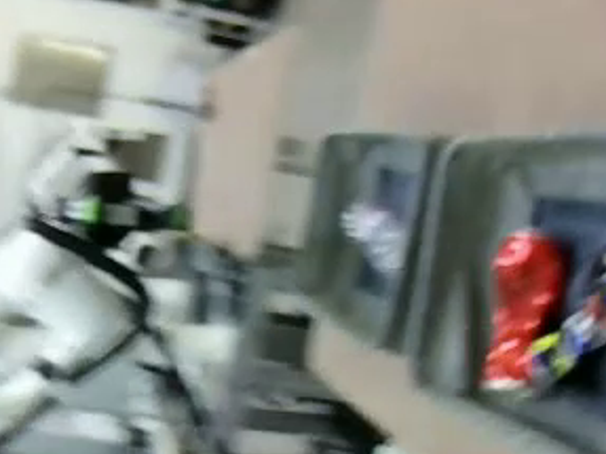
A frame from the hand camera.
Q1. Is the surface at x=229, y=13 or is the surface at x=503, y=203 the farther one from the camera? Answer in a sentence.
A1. The surface at x=229, y=13 lies farther out.

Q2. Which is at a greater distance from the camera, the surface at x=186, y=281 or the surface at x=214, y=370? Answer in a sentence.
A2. The surface at x=186, y=281 is the more distant one.

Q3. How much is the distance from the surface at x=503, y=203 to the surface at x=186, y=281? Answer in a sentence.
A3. I'd say 199 centimeters.

